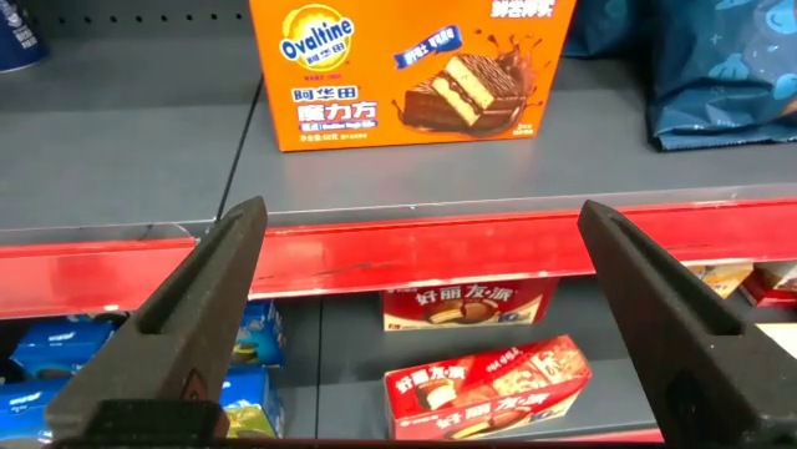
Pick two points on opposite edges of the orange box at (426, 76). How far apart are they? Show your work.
Physical size: about 18.5 cm
Edge pixels: (264, 76), (554, 76)
Size in the image = 554 - 264 = 290 px
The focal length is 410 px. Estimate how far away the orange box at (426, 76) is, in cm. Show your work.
Distance = focal length * physical size / size in the image = 410 * 18.5 / 290 = 26.2 cm
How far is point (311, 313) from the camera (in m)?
0.659
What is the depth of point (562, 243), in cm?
25.0
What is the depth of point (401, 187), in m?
0.255
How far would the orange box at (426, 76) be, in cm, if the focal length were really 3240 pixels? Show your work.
Distance = focal length * physical size / size in the image = 3240 * 18.5 / 290 = 206.7 cm
